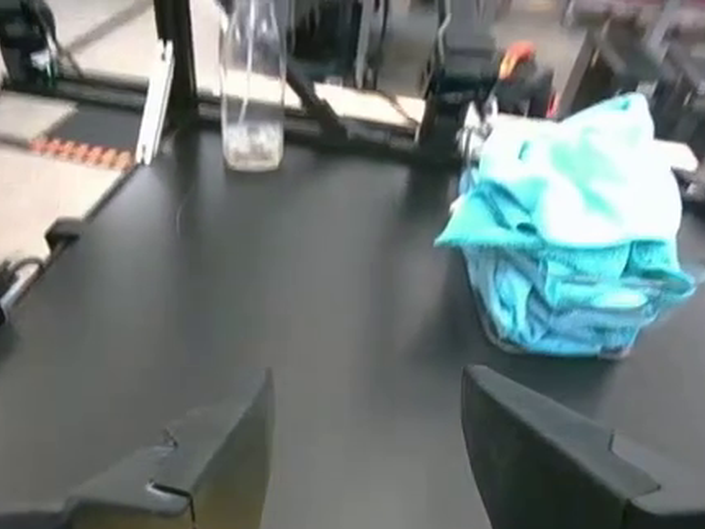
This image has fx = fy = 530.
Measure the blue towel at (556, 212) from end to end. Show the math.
Actual span: about 21.6 cm
Edge pixels: (534, 131), (596, 354)
Span in the image = sqrt((596 - 534)^2 + (354 - 131)^2) = 231 px
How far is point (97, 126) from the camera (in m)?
2.316
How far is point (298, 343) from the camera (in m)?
0.476
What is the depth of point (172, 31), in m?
0.669
